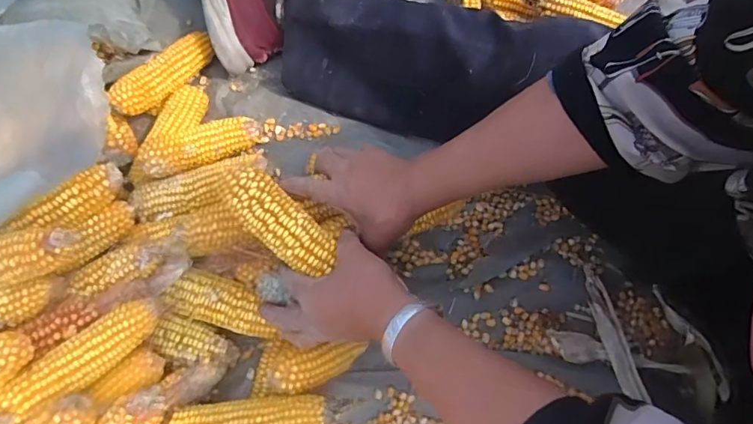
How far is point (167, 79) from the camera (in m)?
0.589
